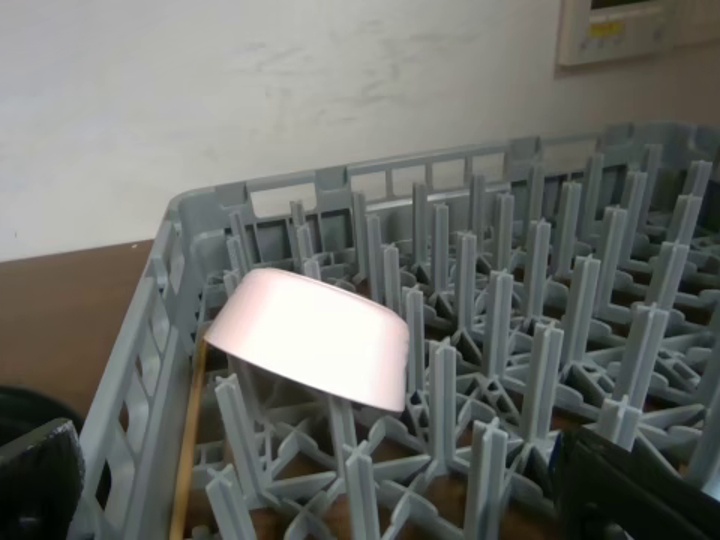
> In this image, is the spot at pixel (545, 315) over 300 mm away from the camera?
Yep
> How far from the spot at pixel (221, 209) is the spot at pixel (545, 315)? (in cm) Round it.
30 cm
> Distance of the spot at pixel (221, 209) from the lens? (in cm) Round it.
45 cm
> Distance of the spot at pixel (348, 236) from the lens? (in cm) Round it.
50 cm
